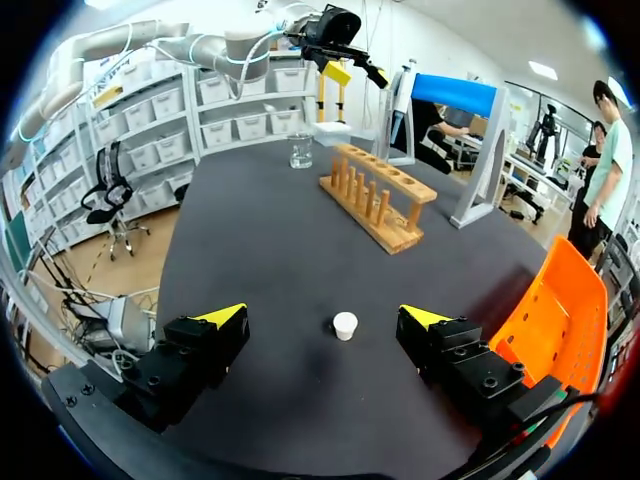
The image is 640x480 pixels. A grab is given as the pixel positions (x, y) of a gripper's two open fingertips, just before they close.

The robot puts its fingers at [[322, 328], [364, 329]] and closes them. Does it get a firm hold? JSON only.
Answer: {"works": true}

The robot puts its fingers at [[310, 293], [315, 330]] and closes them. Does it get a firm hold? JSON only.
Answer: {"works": false, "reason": "misses"}

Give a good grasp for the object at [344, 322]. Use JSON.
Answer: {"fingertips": [[322, 327], [365, 333]]}

